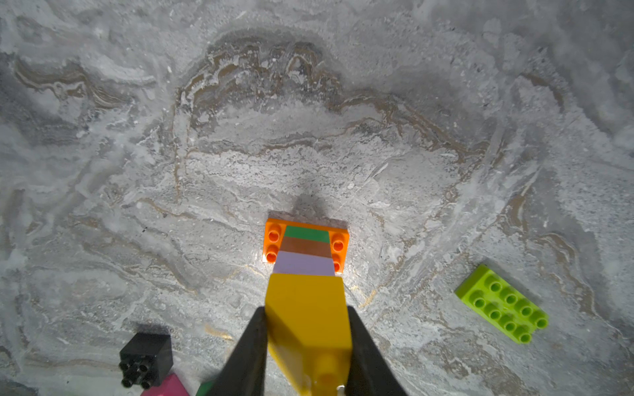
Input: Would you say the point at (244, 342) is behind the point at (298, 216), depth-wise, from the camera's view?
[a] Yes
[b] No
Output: [b]
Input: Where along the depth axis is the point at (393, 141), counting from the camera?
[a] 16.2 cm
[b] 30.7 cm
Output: [a]
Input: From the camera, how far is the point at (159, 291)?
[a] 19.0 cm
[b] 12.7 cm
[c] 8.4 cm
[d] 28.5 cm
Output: [a]
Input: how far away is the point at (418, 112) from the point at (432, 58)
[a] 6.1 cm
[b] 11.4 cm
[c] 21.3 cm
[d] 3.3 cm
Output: [d]
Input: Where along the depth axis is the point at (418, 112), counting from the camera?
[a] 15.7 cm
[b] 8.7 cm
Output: [a]
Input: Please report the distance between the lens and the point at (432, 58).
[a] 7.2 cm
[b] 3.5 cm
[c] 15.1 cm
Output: [c]
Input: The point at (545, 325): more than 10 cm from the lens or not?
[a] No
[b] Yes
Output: [b]
